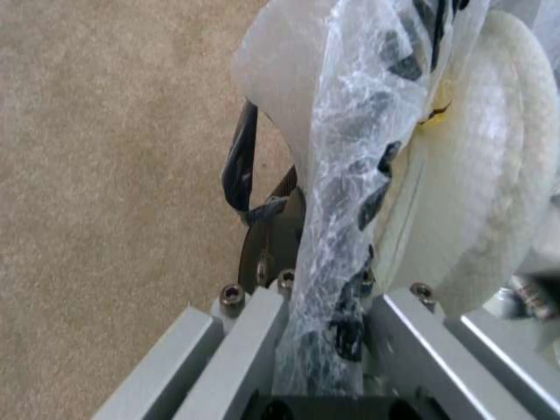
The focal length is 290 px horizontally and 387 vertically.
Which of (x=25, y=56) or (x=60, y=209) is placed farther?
(x=25, y=56)

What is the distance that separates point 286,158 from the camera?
46.9 centimetres

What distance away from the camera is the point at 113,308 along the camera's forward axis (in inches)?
13.20

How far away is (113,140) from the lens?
15.92 inches

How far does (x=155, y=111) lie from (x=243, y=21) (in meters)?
0.234

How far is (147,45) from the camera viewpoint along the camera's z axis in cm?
47.6

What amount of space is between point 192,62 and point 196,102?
64mm

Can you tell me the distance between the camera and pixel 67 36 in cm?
44.0

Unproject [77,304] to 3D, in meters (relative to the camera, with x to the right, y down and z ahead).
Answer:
(-0.234, 0.080, 0.326)

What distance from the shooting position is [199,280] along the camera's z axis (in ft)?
1.224

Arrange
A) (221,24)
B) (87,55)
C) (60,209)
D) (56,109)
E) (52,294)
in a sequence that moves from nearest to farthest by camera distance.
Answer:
(52,294)
(60,209)
(56,109)
(87,55)
(221,24)

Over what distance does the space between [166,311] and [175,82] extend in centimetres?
27.8

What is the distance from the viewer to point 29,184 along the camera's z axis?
35.5 cm

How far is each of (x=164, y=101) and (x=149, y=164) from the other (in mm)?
89

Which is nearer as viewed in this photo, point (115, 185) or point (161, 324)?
point (161, 324)

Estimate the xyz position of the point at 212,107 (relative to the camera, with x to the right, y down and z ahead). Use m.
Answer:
(-0.111, -0.129, 0.469)

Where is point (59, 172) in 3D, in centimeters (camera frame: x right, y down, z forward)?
(-28.8, -3.9, 37.0)

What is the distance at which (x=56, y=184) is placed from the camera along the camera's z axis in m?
0.363

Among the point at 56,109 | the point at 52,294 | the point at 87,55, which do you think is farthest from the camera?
the point at 87,55

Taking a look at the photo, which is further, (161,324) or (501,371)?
(161,324)

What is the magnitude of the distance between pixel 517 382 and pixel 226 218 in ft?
1.214

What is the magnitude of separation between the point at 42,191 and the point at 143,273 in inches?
5.88

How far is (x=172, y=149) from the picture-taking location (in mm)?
425
